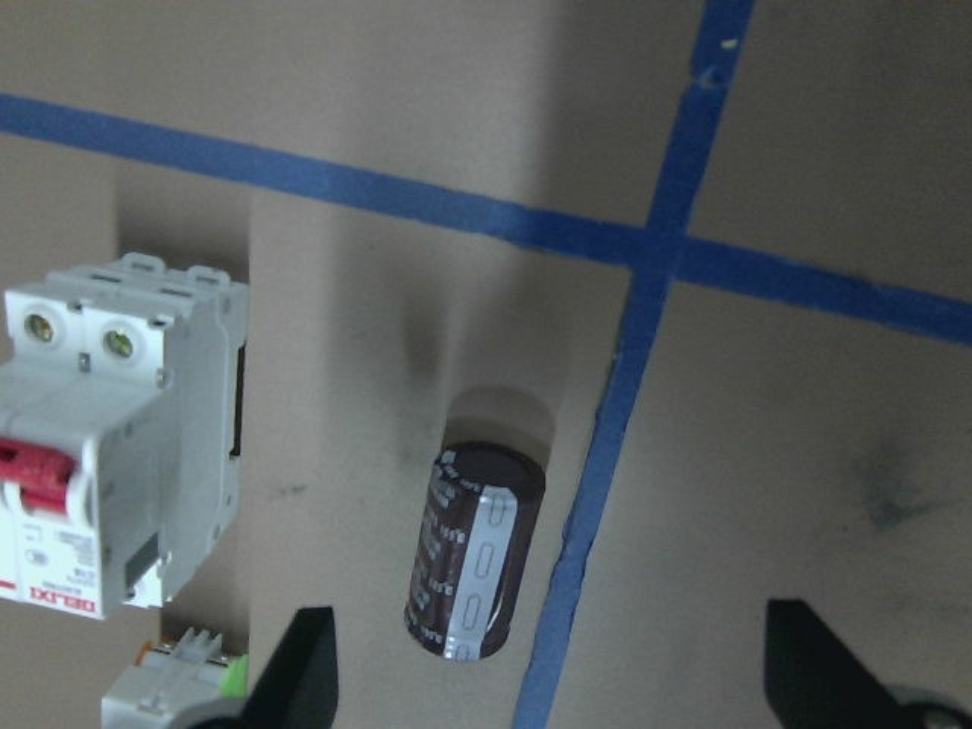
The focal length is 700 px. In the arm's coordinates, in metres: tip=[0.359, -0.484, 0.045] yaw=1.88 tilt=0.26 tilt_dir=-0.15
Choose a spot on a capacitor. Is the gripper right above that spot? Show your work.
Capacitor: at (483, 494)
Where the gripper would land: (551, 512)
Offset right in the picture ≈ -0.016 m
Offset up in the picture ≈ 0.022 m
Picture right, in the arm's axes = (cos(yaw), sin(yaw)) = (cos(1.88), sin(1.88)) = (-0.304, 0.953)
Picture up, in the arm's axes = (-sin(yaw), cos(yaw)) = (-0.953, -0.304)
Move = offset right * picture right + offset up * picture up = -0.016 * (-0.304, 0.953) + 0.022 * (-0.953, -0.304) = (-0.016, -0.022) m
Target = tip + move = (0.359, -0.484) + (-0.016, -0.022) = (0.343, -0.506) m
Distance to move = sqrt((-0.016)^2 + (-0.022)^2) = 0.027 m
Lined up (within 0.02 m)? 0.027 >= 0.02, so no
